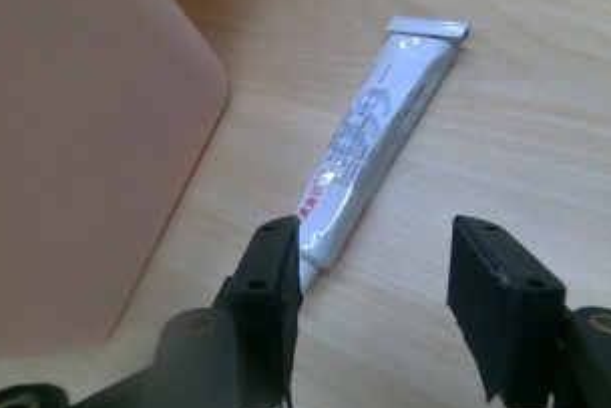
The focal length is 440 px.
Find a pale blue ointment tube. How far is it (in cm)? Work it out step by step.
Location: (419, 51)
Endpoints: (337, 130), (393, 162)
Size in pixels = √((393 − 337)² + (162 − 130)²) = 64 px
Actual size ≈ 2.6 cm
Distance = focal length × actual size ÷ size in pixels = 440 × 2.6 ÷ 64 = 17.9 cm
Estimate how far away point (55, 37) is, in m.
0.12
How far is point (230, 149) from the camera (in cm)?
19.9
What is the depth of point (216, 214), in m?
0.19
